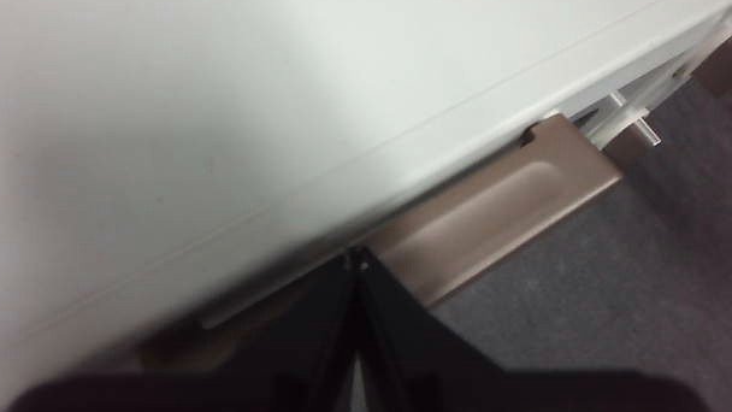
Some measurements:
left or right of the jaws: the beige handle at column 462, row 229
It's right for the beige handle at column 462, row 229.
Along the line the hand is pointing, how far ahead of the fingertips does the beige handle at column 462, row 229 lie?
Something like 26 millimeters.
